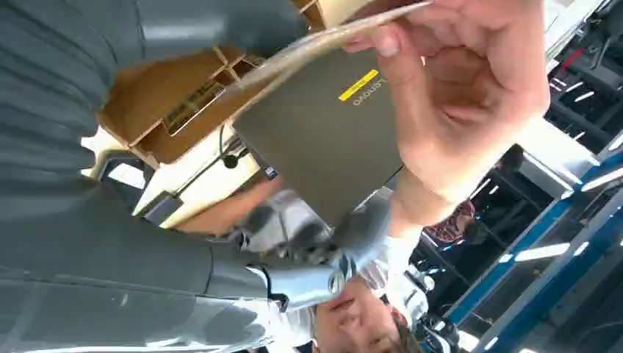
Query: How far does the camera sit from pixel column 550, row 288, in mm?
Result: 3254 mm
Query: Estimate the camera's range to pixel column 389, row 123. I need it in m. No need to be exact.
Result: 0.43 m
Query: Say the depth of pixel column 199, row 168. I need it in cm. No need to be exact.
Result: 54 cm
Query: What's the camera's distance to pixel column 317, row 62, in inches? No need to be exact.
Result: 20 in
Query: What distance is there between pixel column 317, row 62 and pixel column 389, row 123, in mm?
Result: 174 mm
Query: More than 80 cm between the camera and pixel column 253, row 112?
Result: no
